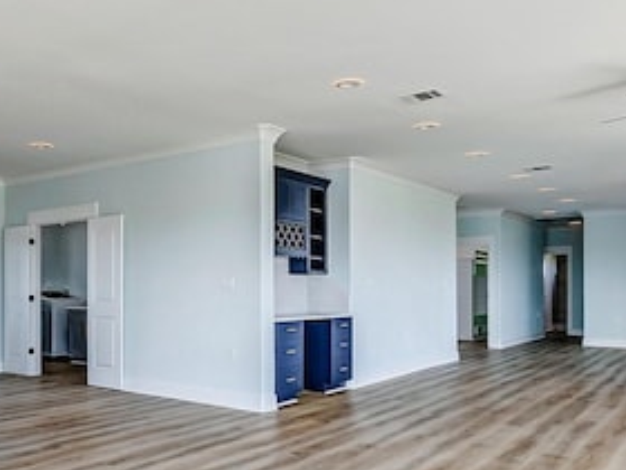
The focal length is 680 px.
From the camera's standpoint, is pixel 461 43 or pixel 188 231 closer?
pixel 461 43

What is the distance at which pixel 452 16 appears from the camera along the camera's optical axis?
3849mm

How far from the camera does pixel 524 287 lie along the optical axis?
14691 millimetres

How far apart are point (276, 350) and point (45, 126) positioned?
117 inches

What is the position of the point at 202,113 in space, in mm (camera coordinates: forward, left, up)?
(5566, 930, 994)

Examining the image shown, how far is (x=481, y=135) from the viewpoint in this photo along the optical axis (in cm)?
685

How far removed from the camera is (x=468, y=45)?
4.31 m

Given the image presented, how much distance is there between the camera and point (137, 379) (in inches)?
279

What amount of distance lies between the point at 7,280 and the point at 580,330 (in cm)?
1323

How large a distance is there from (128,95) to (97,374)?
3.82m

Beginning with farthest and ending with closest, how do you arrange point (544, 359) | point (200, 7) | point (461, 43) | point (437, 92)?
point (544, 359)
point (437, 92)
point (461, 43)
point (200, 7)

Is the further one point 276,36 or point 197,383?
point 197,383

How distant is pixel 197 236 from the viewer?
675cm

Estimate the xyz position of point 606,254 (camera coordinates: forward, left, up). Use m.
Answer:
(14.11, -5.36, -0.42)

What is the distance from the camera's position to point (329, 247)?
810 centimetres

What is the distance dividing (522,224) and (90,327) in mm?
9844

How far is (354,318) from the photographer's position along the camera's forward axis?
7.98 metres

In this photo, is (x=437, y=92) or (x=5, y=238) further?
(x=5, y=238)

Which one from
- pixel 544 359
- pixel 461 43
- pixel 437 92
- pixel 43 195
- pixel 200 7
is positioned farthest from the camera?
pixel 544 359

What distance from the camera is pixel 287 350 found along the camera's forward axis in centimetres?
674

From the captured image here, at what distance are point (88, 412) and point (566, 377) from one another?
20.8 feet

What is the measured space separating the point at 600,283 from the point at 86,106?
11539 mm

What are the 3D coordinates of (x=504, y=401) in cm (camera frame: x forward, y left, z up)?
(731, -188, -172)
